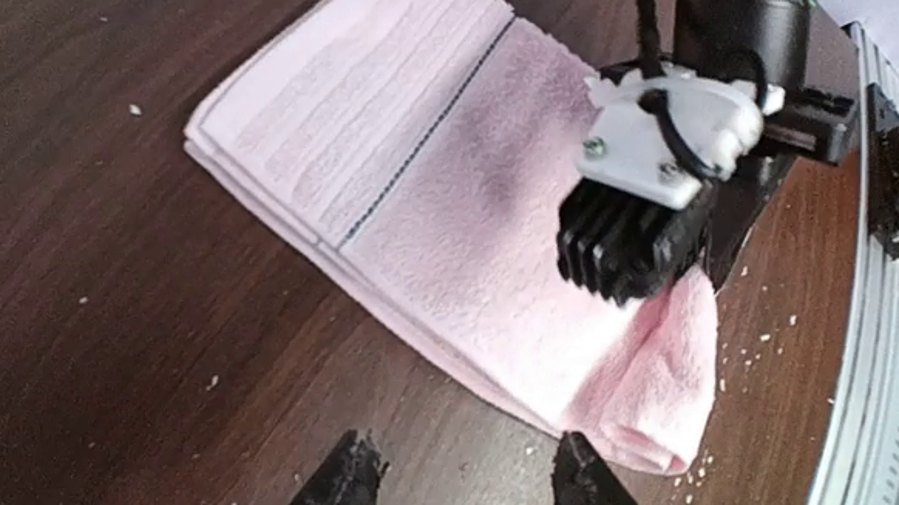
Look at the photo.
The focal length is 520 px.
Operator: What side-to-side motion aligns the claw with the light pink terry towel at pixel (400, 135)?
A: left 3 centimeters
B: right 3 centimeters
Robot: A: left 3 centimeters
Operator: how far forward must the claw go to be level with the light pink terry towel at pixel (400, 135)
A: 6 centimeters
B: 14 centimeters
Robot: B: 14 centimeters
